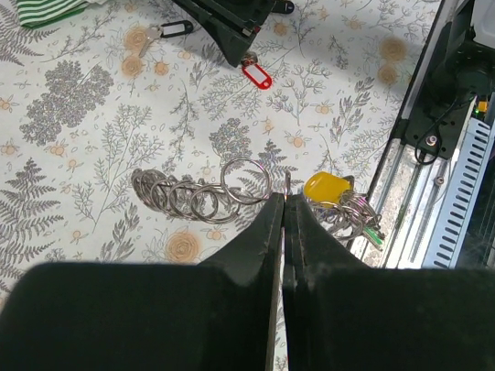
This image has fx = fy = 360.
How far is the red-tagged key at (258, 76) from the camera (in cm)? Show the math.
Physical size ≈ 4.2 cm
Edges: (248, 66), (269, 87)
Apparent size = √((269 - 248)² + (87 - 66)²) = 30 px
Depth = focal length · physical size / apparent size = 360 · 4.2 / 30 = 50.4 cm
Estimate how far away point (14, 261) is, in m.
0.408
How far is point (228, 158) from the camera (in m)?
0.453
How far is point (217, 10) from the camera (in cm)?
37.6
